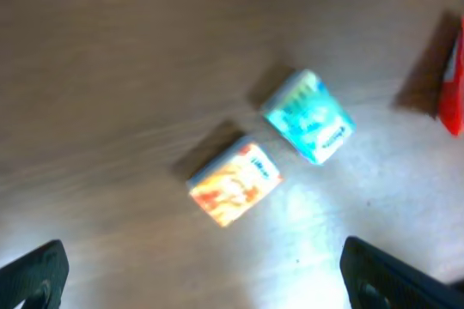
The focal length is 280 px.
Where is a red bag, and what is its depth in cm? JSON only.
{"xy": [461, 77], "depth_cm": 26.2}
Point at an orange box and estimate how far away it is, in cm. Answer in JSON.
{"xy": [236, 182], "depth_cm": 25.6}
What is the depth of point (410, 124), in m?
0.306
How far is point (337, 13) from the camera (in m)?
0.247
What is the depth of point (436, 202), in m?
0.358
